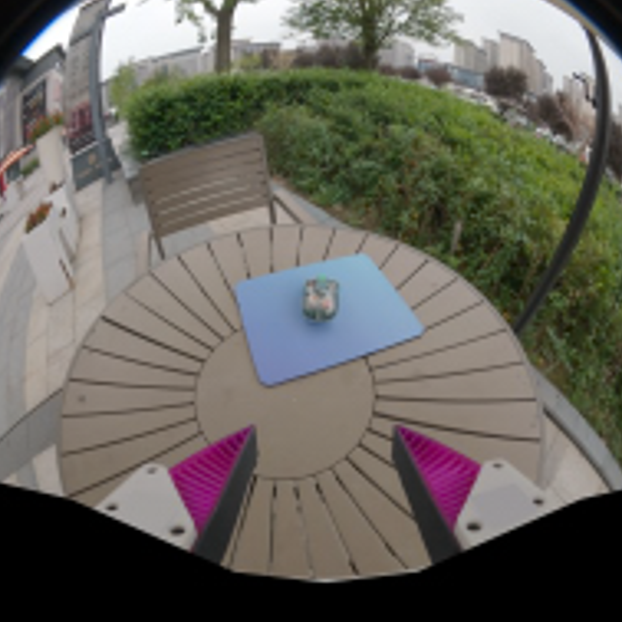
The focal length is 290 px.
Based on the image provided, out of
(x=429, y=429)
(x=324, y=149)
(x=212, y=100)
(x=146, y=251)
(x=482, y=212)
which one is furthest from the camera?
(x=212, y=100)

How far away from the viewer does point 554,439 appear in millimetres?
969

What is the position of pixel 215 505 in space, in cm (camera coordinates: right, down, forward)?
(-3.5, 6.8, 8.0)

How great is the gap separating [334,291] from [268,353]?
14.0cm

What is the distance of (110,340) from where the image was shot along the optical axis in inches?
16.70

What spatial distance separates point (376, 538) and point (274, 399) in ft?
0.719

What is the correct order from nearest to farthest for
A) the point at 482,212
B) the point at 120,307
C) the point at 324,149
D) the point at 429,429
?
the point at 429,429 < the point at 120,307 < the point at 482,212 < the point at 324,149

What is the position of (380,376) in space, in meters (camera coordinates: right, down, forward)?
(0.095, 0.091, 0.384)

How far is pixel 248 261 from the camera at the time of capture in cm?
55.4

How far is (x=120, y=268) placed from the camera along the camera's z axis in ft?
5.852

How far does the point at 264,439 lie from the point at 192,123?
3.370 metres

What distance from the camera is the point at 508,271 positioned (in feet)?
4.218

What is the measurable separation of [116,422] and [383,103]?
296.0 centimetres

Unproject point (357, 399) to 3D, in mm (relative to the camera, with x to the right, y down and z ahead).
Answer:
(60, 116, 363)

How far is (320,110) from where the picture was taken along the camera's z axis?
2302 mm

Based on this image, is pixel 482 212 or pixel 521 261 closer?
pixel 521 261

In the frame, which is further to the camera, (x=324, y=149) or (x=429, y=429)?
(x=324, y=149)

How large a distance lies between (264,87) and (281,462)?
3.737 m

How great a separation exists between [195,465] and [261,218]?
224.5cm

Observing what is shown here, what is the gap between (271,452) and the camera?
1.033 ft

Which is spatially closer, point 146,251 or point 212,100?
point 146,251

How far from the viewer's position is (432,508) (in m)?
0.075

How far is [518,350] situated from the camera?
0.402 m
